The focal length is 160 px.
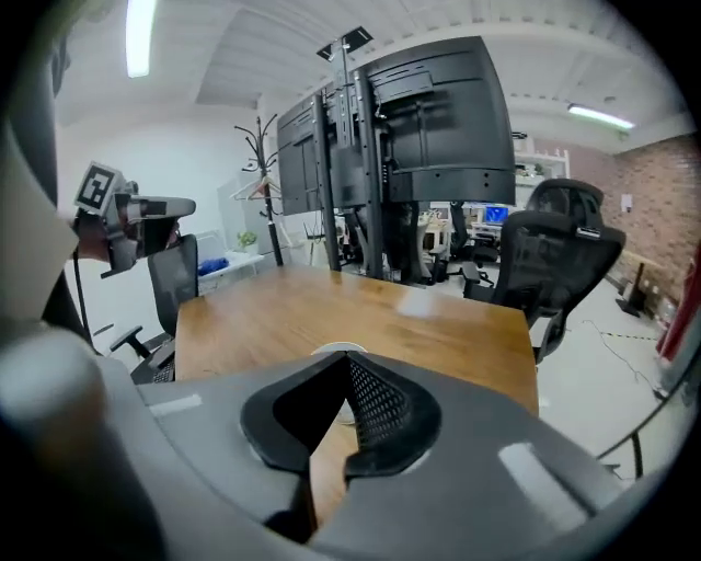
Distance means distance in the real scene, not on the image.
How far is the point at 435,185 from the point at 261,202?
5.014 feet

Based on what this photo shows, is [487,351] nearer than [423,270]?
Yes

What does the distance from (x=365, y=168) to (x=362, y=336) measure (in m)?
0.487

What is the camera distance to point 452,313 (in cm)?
33.1

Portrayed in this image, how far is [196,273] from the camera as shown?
0.618 meters

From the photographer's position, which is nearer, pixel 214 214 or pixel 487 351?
pixel 487 351

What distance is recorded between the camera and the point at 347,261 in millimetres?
3083

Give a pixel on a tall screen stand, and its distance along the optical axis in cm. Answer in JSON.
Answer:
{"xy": [422, 132], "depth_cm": 42.2}

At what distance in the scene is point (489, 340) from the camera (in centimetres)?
24.1

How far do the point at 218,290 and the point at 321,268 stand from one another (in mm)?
467

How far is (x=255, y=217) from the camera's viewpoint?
1.393 meters

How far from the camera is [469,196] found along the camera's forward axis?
403mm

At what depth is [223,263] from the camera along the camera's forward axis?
0.886 m

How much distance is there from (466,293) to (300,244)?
190.8cm

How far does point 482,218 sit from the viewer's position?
7.045 ft

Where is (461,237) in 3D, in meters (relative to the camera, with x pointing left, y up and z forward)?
(-1.490, 0.517, 1.937)

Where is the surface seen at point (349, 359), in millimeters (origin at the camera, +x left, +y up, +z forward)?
(0, -54, 100)

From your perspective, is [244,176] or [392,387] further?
[244,176]
